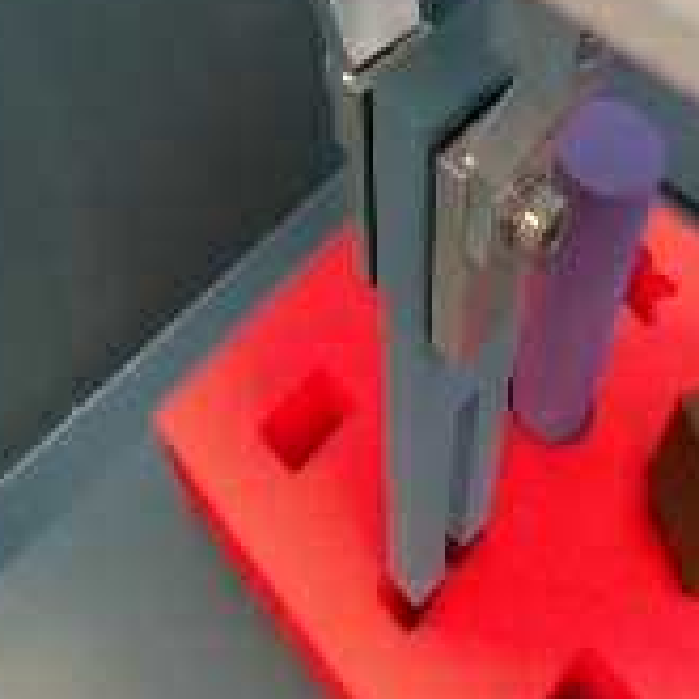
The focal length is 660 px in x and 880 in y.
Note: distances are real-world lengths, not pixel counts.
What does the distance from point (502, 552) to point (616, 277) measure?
8.7 centimetres

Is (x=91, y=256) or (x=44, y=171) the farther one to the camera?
(x=91, y=256)

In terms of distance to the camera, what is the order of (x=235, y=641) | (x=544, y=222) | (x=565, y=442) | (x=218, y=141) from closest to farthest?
(x=544, y=222) < (x=565, y=442) < (x=235, y=641) < (x=218, y=141)

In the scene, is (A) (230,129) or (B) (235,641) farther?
(A) (230,129)

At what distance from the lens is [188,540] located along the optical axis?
1.010 ft

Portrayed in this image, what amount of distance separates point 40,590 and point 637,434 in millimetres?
265

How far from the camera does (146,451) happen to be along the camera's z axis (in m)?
0.331

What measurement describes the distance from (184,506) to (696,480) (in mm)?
222

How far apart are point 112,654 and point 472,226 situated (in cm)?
23.6

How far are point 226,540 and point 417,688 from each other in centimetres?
9.9

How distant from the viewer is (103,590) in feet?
0.980

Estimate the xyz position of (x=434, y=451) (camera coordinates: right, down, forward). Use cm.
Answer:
(2.3, 2.1, 18.0)

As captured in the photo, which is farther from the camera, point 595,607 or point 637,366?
point 637,366

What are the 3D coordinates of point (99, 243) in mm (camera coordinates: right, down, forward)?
(-119, -38, 330)

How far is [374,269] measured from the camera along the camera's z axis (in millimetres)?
151

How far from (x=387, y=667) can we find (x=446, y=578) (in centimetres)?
3.3

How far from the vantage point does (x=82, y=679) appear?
281mm

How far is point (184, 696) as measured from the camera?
0.274 m

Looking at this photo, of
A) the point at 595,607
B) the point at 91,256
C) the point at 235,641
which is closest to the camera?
the point at 595,607

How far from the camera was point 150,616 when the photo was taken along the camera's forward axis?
0.958ft

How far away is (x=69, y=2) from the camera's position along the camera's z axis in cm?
29.1

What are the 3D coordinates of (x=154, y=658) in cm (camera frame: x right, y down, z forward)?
(-8.3, 10.0, 28.3)

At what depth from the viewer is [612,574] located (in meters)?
0.234
